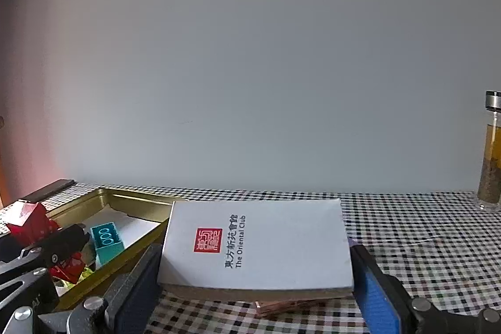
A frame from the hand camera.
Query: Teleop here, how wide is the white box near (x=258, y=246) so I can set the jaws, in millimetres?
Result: 42 millimetres.
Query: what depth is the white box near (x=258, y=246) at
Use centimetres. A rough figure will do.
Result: 10 centimetres.
